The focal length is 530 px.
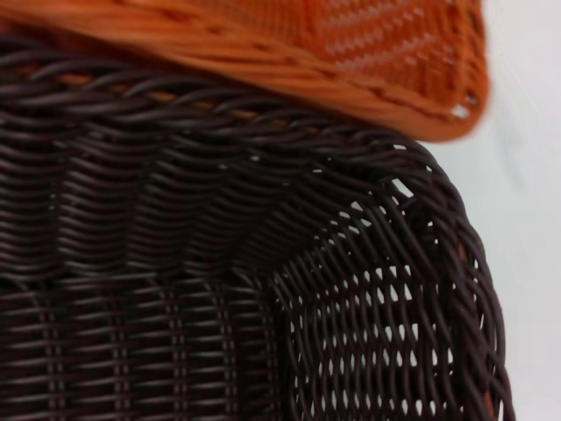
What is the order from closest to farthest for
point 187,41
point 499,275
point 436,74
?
point 187,41, point 436,74, point 499,275

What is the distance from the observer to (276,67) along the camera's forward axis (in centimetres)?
15.4

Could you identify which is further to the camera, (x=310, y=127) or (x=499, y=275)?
(x=499, y=275)

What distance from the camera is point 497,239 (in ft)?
1.066

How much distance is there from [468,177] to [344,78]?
0.184m

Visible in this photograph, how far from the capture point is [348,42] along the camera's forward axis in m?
0.249

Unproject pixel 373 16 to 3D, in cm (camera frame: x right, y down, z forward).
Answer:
(4.0, -9.0, 24.5)

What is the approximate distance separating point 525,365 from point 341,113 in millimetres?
226

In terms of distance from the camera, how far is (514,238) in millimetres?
333

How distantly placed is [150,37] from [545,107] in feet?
1.061

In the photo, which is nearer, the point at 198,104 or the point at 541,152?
the point at 198,104

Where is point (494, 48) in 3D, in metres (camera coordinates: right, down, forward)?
(0.140, -0.110, 0.361)

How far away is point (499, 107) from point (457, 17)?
155 mm

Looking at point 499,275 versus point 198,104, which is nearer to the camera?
point 198,104

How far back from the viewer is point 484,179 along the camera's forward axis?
1.082ft

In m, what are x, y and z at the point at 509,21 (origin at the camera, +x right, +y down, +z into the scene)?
(0.156, -0.133, 0.375)

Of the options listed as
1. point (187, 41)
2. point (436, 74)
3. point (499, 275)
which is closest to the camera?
point (187, 41)

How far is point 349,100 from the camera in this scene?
0.542ft

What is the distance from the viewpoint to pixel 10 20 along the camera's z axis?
0.448 feet

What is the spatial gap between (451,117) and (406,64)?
0.150 ft

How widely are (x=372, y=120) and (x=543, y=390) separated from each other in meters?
0.234

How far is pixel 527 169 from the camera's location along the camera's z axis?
0.352 metres

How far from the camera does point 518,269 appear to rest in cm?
32.8
